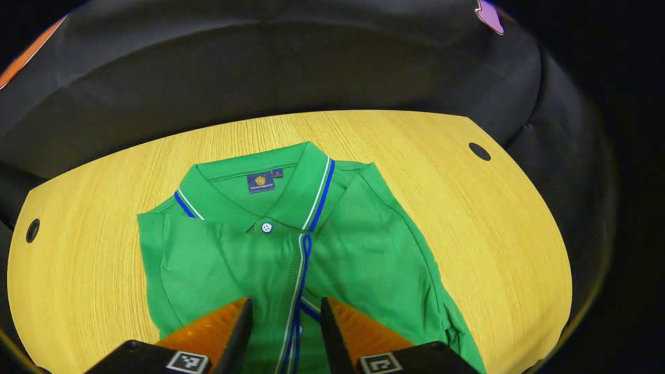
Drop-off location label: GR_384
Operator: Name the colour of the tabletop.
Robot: The tabletop is a light yellowish wood colour.
Operator: What is the depth value of the light wooden table at (475, 238) (inches)? Spell it out.
Robot: Nine inches
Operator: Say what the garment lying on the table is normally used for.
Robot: It is normally worn as clothing on the upper body.
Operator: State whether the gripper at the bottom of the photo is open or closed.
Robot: The gripper is open, with a gap between its two fingers.
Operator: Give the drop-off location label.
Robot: GR_384
